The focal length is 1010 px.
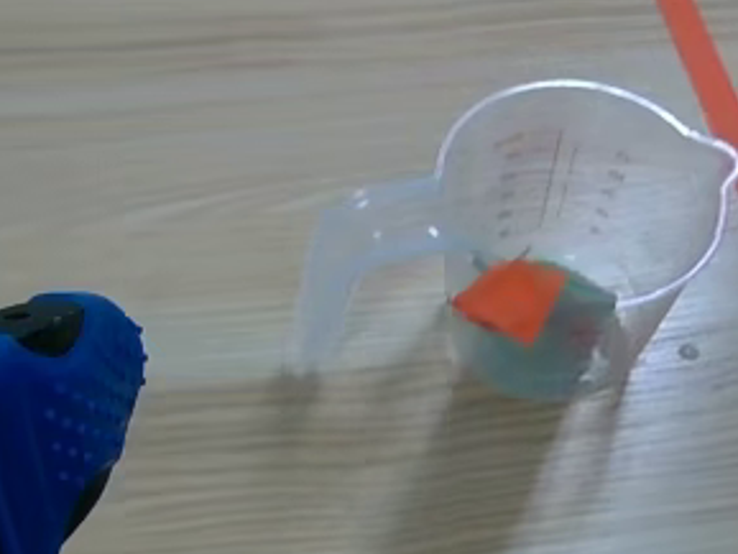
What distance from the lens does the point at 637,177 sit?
35.2 centimetres

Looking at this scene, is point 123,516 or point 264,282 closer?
point 123,516

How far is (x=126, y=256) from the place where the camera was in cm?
40.2

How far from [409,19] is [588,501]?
0.827ft

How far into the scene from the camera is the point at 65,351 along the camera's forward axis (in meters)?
0.102

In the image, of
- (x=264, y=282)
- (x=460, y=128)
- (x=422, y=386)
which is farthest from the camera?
(x=264, y=282)

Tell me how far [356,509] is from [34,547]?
0.252m

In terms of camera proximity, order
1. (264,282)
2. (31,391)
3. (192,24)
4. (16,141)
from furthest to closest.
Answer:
1. (192,24)
2. (16,141)
3. (264,282)
4. (31,391)

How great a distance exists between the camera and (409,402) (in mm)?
368

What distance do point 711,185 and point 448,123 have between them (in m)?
0.151

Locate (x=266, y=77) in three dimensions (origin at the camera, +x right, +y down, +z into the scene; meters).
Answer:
(-0.045, -0.089, 0.459)

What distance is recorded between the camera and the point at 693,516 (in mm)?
344

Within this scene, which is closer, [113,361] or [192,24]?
[113,361]

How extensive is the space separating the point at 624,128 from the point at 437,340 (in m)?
0.106

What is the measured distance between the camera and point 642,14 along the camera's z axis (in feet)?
1.620

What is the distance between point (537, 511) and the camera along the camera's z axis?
34.4 centimetres

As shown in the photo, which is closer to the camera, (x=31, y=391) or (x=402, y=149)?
(x=31, y=391)

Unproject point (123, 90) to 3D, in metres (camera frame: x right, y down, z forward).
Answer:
(-0.106, -0.082, 0.452)

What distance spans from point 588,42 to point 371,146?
0.127 metres

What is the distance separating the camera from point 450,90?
459 mm

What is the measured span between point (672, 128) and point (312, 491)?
0.571 feet

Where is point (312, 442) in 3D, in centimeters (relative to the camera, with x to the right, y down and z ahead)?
(-1.9, 5.9, 35.8)

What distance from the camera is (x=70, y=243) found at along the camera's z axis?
404 millimetres
